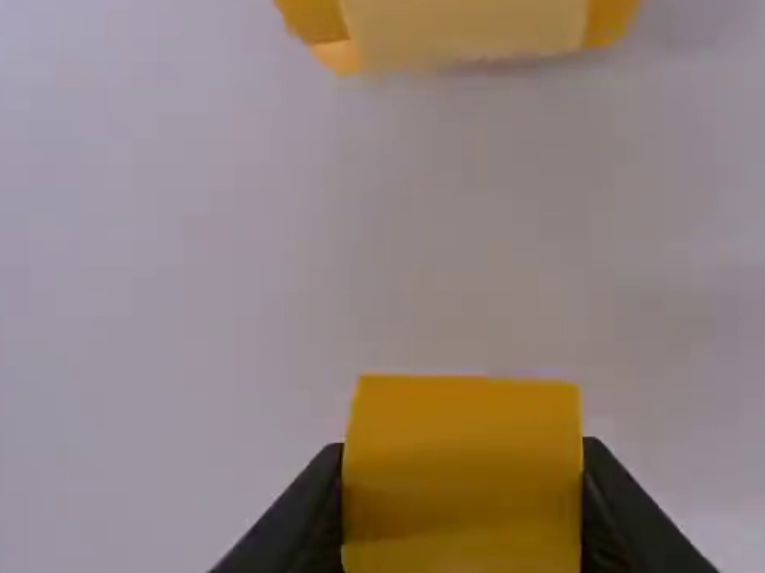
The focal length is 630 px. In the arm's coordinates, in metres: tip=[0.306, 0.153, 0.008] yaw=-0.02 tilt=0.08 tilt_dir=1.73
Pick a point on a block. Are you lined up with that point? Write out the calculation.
Block: pixel (464, 478)
Going straight down, the gripper lands at: (468, 475)
Offset right in the image ≈ 0.000 m
Offset up in the image ≈ 0.010 m
Image right, in the arm's axes = (cos(yaw), sin(yaw)) = (cos(-0.02), sin(-0.02)) = (1.000, -0.020)
Image up, in the arm's axes = (-sin(yaw), cos(yaw)) = (0.020, 1.000)
Move = offset right × image right + offset up × image up = 0.000 × (1.000, -0.020) + 0.010 × (0.020, 1.000) = (0.000, 0.010) m
New position = tip + move = (0.306, 0.153) + (0.000, 0.010) = (0.306, 0.163) m
Length of the move = √(0.000² + 0.010²) = 0.010 m
Lined up (within 0.02 m)? 0.010 < 0.02, so yes
